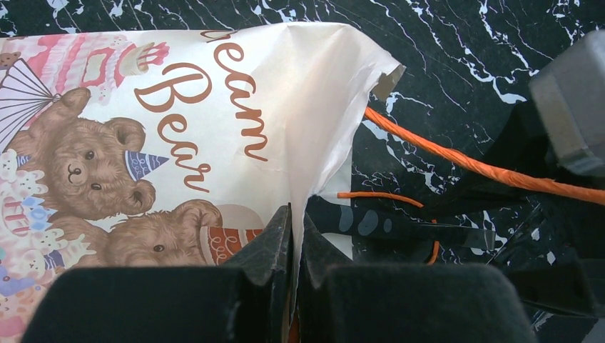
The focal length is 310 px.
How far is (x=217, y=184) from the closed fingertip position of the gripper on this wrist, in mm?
46

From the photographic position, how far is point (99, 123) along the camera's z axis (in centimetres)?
18.1

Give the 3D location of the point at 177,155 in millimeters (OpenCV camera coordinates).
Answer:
(-67, -11, 172)

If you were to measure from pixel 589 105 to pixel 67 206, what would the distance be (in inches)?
9.75

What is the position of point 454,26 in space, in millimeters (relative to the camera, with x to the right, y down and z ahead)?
(171, -161, 331)

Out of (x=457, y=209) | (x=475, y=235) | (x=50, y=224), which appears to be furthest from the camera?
(x=475, y=235)

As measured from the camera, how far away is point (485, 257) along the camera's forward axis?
31.3 centimetres

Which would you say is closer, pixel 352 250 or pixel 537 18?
pixel 352 250

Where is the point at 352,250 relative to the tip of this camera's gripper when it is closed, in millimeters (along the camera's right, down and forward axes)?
(54, 52, 139)

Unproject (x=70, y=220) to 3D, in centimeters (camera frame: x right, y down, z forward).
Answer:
(-13.5, 2.7, 18.2)

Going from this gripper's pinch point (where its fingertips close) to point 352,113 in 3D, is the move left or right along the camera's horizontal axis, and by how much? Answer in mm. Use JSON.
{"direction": "right", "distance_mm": 24}

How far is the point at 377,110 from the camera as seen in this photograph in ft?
1.00

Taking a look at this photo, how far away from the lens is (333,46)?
0.449 feet

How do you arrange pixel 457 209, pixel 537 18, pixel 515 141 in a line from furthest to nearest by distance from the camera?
pixel 537 18, pixel 457 209, pixel 515 141

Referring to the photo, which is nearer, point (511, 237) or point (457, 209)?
point (457, 209)

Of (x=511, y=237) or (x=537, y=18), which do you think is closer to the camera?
(x=511, y=237)

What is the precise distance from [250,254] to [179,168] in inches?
4.06

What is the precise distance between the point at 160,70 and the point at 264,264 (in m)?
0.14

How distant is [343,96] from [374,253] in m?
0.20

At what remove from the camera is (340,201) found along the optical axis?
0.29 m

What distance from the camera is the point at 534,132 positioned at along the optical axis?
147 millimetres

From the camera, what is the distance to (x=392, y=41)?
31.6cm

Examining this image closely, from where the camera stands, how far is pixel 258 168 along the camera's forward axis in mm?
161

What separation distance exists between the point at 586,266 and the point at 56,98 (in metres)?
0.29

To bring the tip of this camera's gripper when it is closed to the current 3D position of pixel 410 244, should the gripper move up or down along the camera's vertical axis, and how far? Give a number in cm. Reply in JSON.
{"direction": "down", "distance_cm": 4.9}

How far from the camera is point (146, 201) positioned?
17.3cm

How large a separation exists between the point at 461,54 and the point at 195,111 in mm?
299
